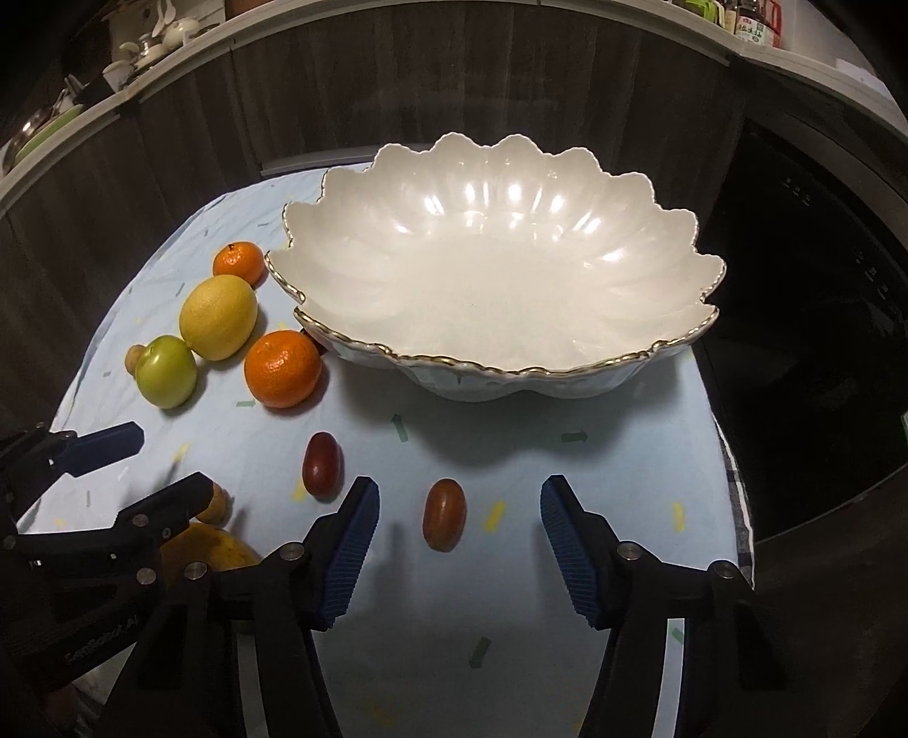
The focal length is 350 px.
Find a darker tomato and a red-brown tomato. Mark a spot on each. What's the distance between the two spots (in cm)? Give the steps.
Darker tomato: pixel (322, 464), depth ≈ 15.5 cm
Red-brown tomato: pixel (444, 514), depth ≈ 14.3 cm
Gap across the image ≈ 6.1 cm
Depth gap = 15.5 − 14.3 = 1.2 cm
Total distance = √(gap across the image² + depth gap²) = √(6.1² + 1.2²) = 6.2 cm
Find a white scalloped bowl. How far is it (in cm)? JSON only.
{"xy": [364, 216], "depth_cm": 25.0}
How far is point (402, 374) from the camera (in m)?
0.20
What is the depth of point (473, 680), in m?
0.11
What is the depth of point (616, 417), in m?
0.18
